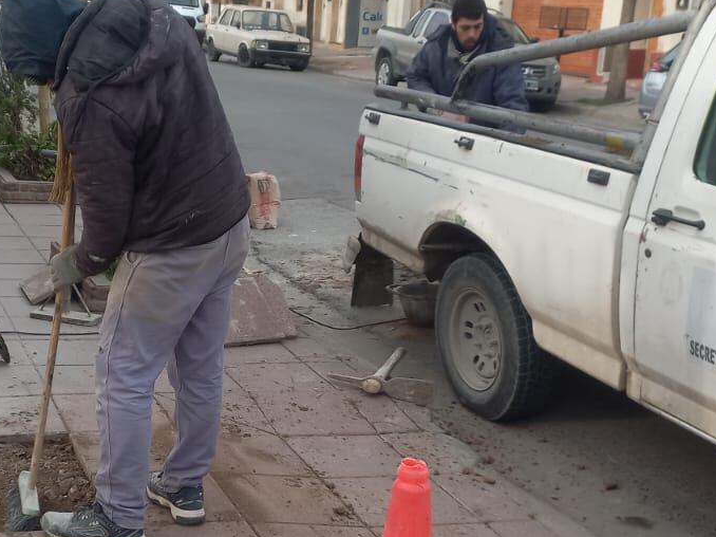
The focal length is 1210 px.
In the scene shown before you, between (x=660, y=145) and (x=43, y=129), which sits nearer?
(x=660, y=145)

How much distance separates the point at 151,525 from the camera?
4184mm

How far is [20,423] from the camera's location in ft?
16.3

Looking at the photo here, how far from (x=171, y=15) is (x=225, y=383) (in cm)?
246

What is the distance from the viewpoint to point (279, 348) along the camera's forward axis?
656cm

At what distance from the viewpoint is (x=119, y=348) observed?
376 centimetres

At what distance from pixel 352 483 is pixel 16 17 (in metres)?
2.25

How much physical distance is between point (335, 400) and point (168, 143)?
2.42 metres

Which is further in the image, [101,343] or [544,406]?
[544,406]

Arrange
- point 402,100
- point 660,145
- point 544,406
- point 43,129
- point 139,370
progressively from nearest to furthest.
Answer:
point 139,370, point 660,145, point 544,406, point 402,100, point 43,129

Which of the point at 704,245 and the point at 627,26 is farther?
the point at 627,26

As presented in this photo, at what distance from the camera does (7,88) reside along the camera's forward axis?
36.6 feet

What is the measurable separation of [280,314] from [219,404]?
8.48 feet

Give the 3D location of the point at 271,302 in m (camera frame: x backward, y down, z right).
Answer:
(-6.73, 0.19, -0.48)

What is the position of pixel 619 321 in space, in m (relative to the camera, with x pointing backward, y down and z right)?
(-4.71, 0.20, 0.96)

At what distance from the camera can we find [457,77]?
688 cm

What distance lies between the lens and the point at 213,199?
374 cm

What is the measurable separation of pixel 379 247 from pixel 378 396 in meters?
1.06

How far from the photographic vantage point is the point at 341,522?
442 centimetres

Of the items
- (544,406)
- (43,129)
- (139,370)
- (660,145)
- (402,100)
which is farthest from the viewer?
(43,129)

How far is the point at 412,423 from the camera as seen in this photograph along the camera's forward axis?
5.59 metres

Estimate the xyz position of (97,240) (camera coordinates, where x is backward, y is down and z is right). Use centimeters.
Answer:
(-361, -9, -79)

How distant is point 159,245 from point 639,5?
24.2 metres
